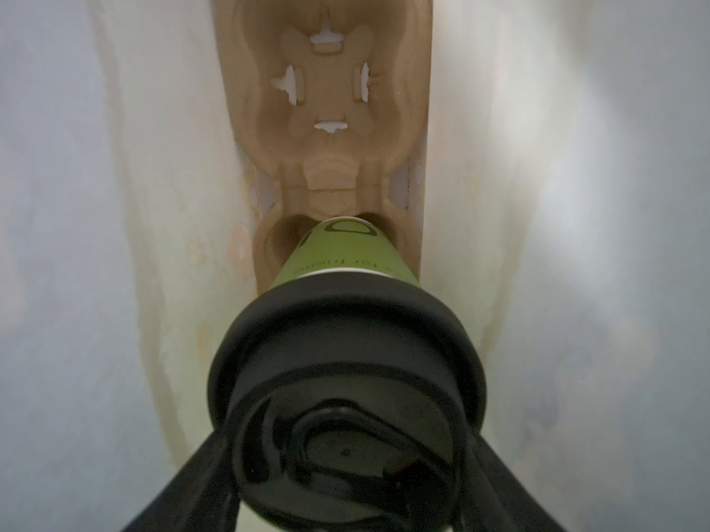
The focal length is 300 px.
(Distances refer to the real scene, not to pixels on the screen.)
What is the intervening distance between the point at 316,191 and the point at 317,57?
7.6 centimetres

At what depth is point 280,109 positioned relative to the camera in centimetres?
17.9

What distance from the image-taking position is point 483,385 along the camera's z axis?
0.086 metres

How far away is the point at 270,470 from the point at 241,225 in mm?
156

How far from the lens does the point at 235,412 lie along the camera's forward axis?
0.072 meters

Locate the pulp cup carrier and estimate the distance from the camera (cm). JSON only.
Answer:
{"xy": [327, 92], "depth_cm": 18.4}

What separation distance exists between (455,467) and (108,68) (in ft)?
0.819

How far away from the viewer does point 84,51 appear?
0.166 metres

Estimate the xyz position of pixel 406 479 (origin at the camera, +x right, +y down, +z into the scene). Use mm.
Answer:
(13, 53, 82)

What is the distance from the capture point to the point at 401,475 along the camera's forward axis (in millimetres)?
82

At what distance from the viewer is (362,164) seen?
179 mm

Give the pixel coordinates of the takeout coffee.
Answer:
[345,263]

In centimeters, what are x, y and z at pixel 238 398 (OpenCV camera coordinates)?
(-2.8, 2.9, 7.1)

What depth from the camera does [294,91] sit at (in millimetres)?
182

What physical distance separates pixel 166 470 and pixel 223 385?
22.1 centimetres

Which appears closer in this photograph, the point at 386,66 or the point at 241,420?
the point at 241,420

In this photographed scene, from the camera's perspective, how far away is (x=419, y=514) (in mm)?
81
